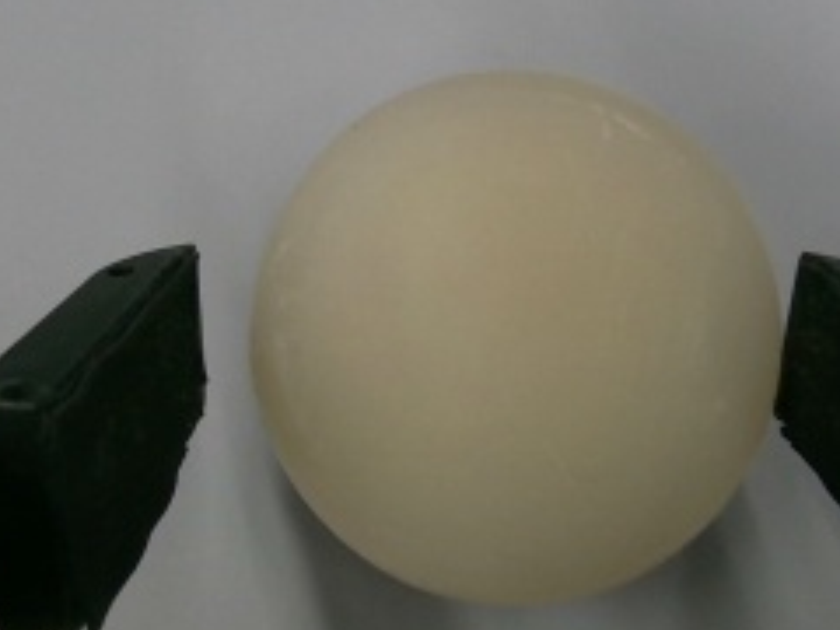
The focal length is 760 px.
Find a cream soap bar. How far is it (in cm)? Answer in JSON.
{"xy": [516, 337], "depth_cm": 8.6}
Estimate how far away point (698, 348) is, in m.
0.085
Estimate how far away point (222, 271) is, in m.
0.129
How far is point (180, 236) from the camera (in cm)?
13.1
